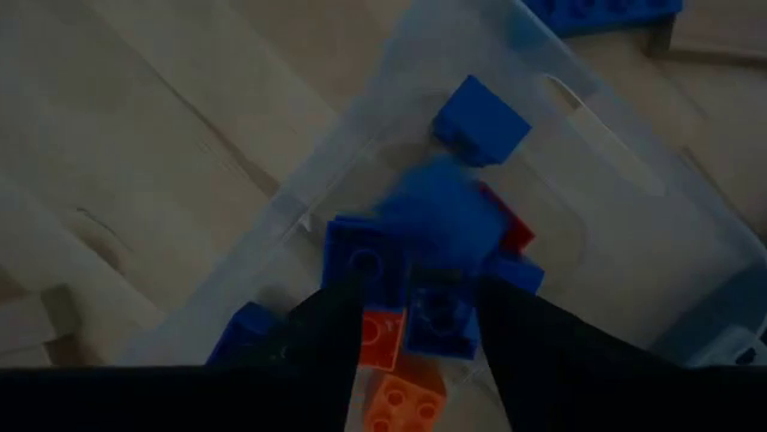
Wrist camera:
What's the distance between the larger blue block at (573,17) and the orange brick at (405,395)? approximately 7.0 inches
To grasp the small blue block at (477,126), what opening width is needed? approximately 1.2 inches
